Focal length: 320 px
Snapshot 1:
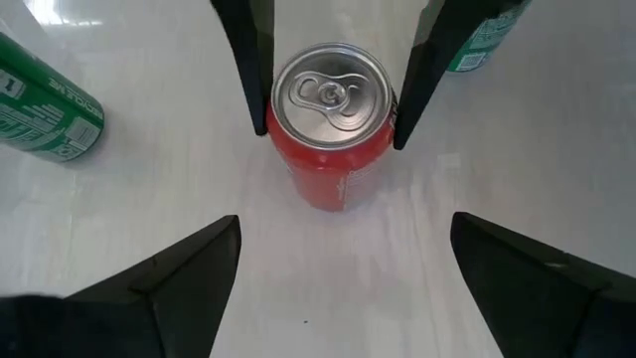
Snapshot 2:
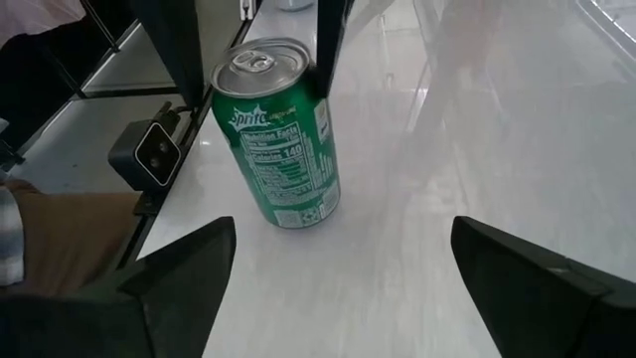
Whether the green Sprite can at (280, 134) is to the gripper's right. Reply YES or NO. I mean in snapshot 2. NO
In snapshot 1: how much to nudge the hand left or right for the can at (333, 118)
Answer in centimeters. left by 0.3
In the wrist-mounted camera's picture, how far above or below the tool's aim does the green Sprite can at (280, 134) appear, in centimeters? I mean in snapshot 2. up by 1.9
